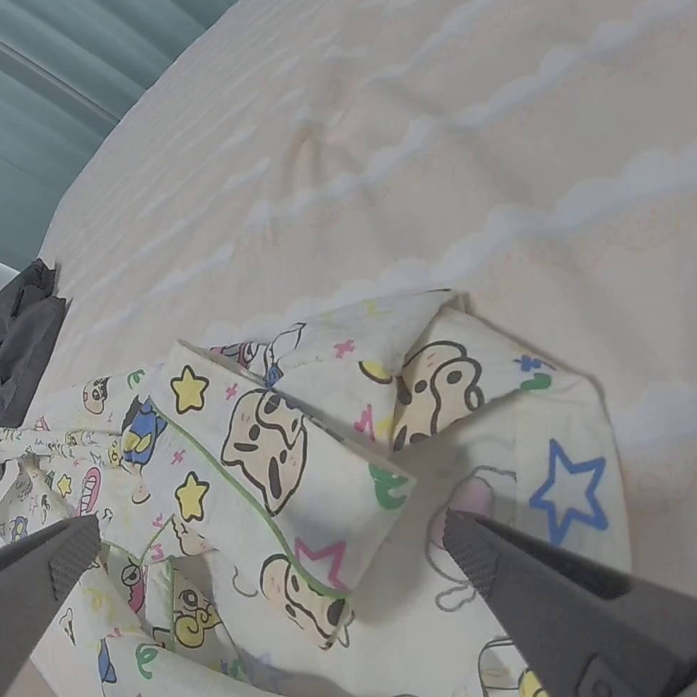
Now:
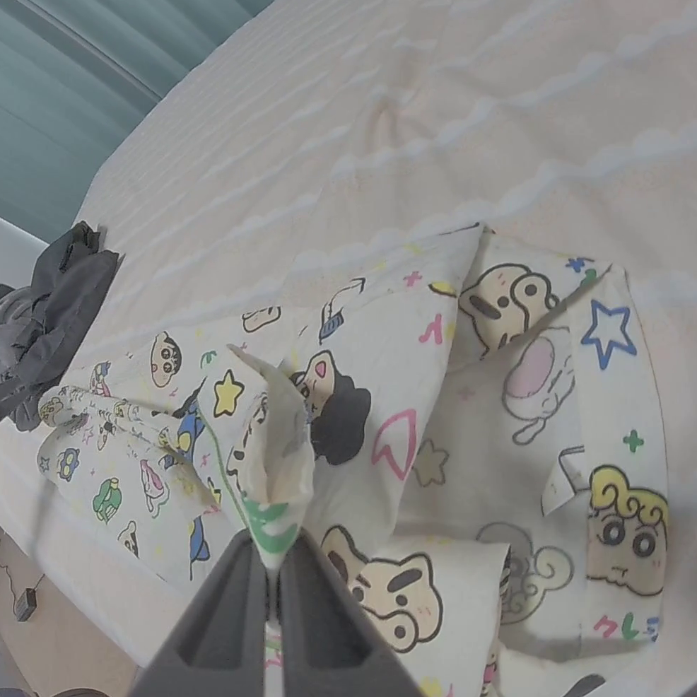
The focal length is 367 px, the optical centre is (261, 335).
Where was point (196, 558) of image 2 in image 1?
[104, 678]
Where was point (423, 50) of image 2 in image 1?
[354, 60]
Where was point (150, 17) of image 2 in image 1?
[105, 39]
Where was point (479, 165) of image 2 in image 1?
[413, 210]
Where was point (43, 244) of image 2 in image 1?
[17, 274]
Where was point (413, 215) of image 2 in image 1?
[332, 281]
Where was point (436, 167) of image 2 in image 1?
[361, 213]
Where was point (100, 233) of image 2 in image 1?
[55, 271]
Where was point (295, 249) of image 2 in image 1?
[209, 316]
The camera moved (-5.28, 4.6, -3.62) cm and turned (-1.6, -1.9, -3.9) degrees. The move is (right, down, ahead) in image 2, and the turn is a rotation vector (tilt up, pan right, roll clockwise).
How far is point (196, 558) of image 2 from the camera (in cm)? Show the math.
In image 1: (104, 678)
Lens distortion: too large to triangulate
Depth ~ 18.2 cm
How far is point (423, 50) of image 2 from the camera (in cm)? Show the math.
In image 1: (354, 60)
Lens distortion: too large to triangulate
Depth ~ 26.2 cm
